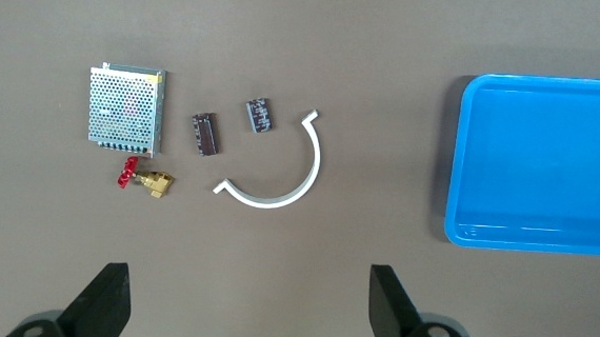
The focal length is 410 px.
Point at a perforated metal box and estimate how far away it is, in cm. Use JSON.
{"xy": [125, 94], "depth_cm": 59.2}
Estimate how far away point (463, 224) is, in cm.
64.3
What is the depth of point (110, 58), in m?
0.619
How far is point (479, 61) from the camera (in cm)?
59.8
